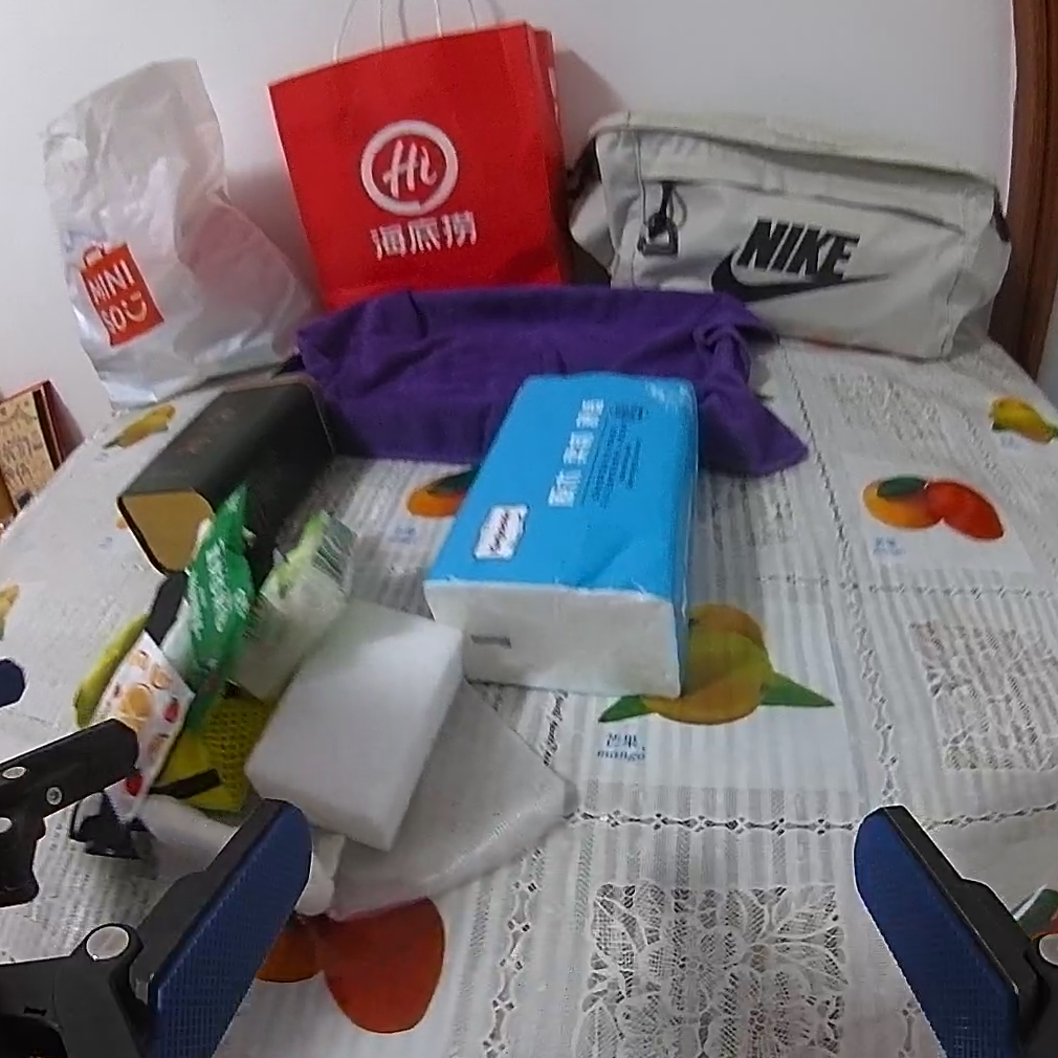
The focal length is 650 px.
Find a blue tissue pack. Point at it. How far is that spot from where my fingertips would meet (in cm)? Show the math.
Where the fingertips would meet: pixel (588, 799), depth ≈ 12.9 cm
Blue tissue pack: pixel (566, 555), depth ≈ 21.7 cm
Ahead = object depth − fingertip depth = 21.7 − 12.9 = 8.8 cm
Right of the fingertips ≈ -0.7 cm
Down from the fingertips ≈ -5.9 cm
Total distance = √(ahead² + right² + down²) = √(8.8² + (-0.7)² + (-5.9)²) = 10.6 cm
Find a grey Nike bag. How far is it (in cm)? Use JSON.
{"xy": [844, 243], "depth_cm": 39.8}
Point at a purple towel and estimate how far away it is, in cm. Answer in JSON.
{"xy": [420, 375], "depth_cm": 45.3}
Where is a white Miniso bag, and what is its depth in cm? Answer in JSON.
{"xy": [181, 294], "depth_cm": 42.3}
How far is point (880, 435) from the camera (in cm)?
36.2
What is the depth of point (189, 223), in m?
0.389
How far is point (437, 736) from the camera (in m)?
0.237
